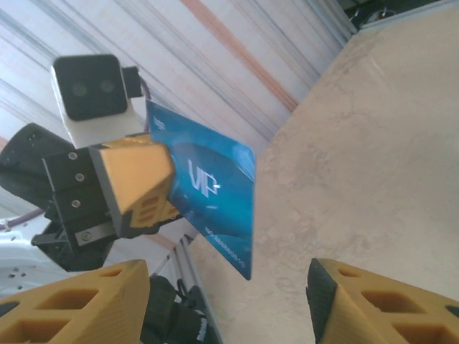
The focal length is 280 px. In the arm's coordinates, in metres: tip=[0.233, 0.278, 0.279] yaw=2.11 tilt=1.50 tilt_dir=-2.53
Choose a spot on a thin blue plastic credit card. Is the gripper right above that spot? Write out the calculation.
Thin blue plastic credit card: at (218, 193)
Where the gripper would land: below the image
Offset right in the image ≈ 0.006 m
Offset up in the image ≈ 0.026 m
Image right, in the arm's axes = (cos(yaw), sin(yaw)) = (cos(2.11), sin(2.11)) = (-0.513, 0.858)
Image up, in the arm's axes = (-sin(yaw), cos(yaw)) = (-0.858, -0.513)
Move = offset right · image right + offset up · image up = 0.006 · (-0.513, 0.858) + 0.026 · (-0.858, -0.513) = (-0.025, -0.008) m
Goal = tip + move = (0.233, 0.278) + (-0.025, -0.008) = (0.208, 0.270) m
Length of the move = √((-0.025)² + (-0.008)²) = 0.026 m
Lined up (within 0.02 m)? 0.026 ≥ 0.02, so no
